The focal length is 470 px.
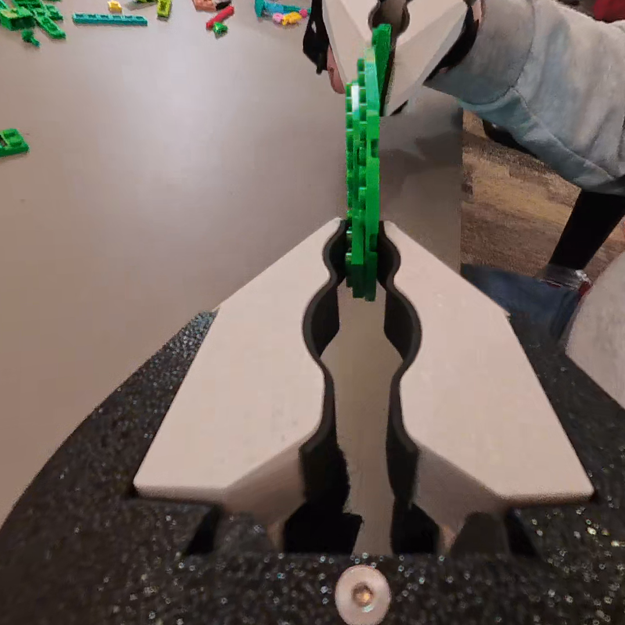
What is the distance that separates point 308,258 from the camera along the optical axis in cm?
11.2

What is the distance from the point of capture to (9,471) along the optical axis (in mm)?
162

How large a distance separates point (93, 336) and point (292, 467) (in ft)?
0.485

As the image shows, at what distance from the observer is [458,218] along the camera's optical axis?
0.285m

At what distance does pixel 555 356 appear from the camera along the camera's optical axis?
8.3cm

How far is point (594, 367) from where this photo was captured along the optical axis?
0.961ft

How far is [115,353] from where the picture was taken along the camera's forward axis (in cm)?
19.1

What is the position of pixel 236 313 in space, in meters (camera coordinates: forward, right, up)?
(0.098, -0.015, 0.000)

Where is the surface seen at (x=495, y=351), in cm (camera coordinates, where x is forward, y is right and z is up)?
(8.5, 3.4, -0.7)

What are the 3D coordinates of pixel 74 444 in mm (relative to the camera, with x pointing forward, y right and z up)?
(75, -35, -19)

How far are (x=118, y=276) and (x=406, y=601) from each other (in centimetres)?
19.1

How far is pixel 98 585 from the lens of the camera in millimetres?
59

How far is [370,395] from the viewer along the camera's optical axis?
20.1 cm

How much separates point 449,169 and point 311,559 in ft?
1.012

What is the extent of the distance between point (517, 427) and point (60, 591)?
0.206 ft

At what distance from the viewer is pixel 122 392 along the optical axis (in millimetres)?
83
